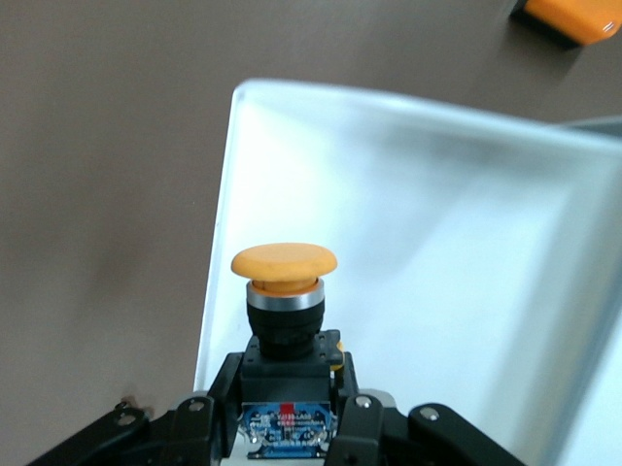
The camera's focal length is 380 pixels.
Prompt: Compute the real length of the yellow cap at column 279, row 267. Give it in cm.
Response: Best guess, 3.8 centimetres.

